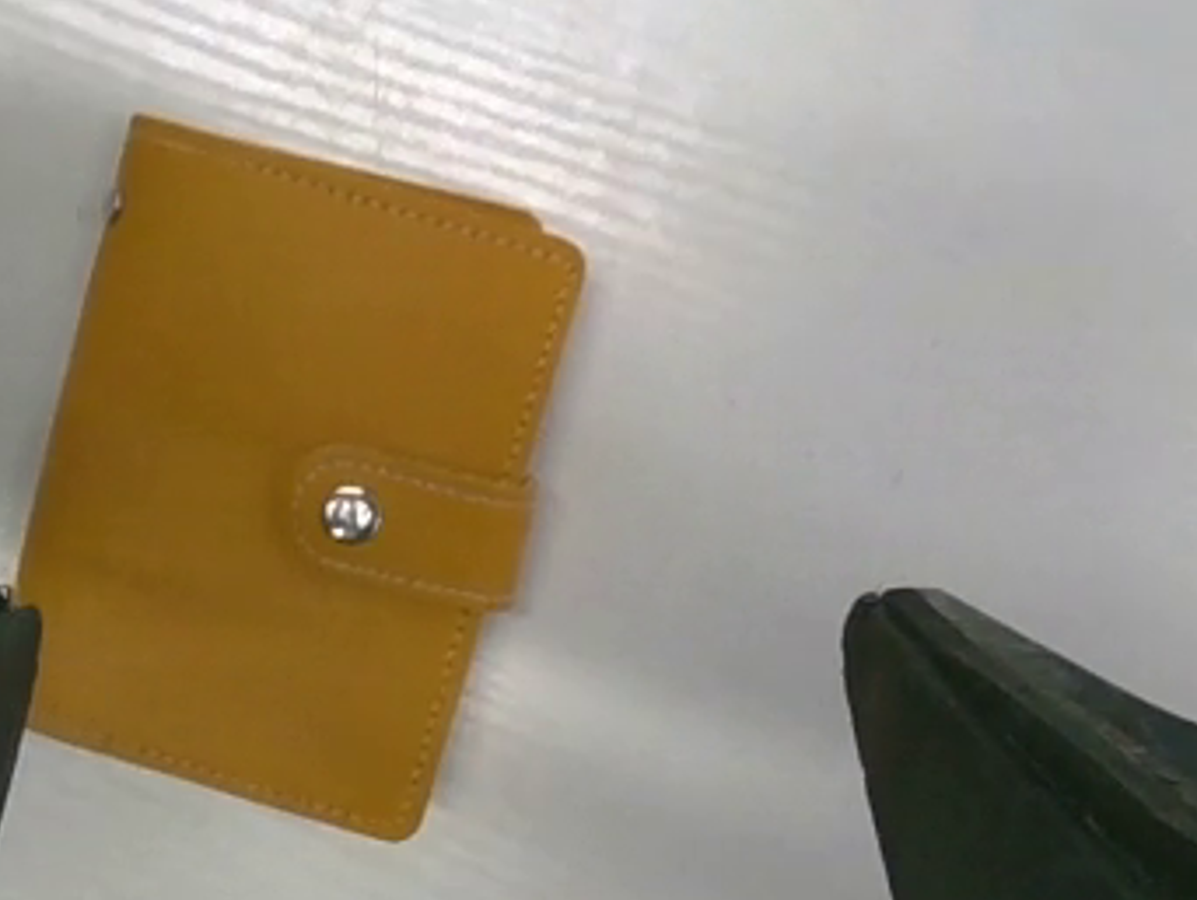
<question>Quick one: is the card holder seen at (278, 530) under 2.4 inches wide?</question>
<answer>no</answer>
